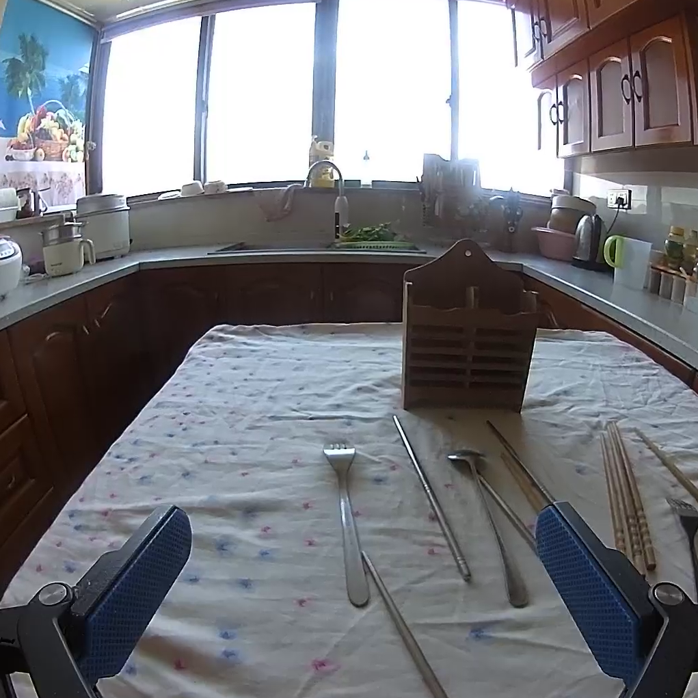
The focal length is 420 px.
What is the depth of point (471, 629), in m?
0.211
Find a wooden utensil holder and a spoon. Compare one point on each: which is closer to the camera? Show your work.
Wooden utensil holder: pixel (469, 313), depth: about 42.6 cm
Spoon: pixel (473, 459), depth: about 37.2 cm
Compare the depths: 37.2 < 42.6
Answer: spoon
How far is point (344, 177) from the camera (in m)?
1.871
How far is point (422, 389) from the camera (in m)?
0.464
